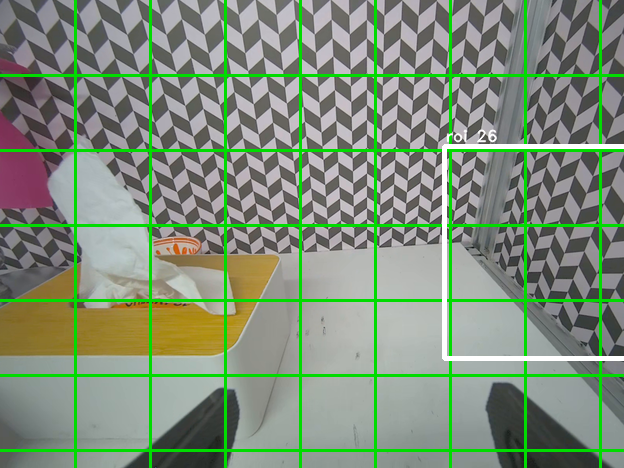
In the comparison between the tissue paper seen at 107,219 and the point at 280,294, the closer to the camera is the tissue paper seen at 107,219.
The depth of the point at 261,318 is 9.3 inches.
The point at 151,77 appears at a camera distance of 16.8 inches.
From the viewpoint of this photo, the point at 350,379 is 10.0 inches away.
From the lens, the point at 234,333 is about 7.7 inches away.
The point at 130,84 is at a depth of 16.9 inches.
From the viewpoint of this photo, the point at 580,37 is 11.5 inches away.
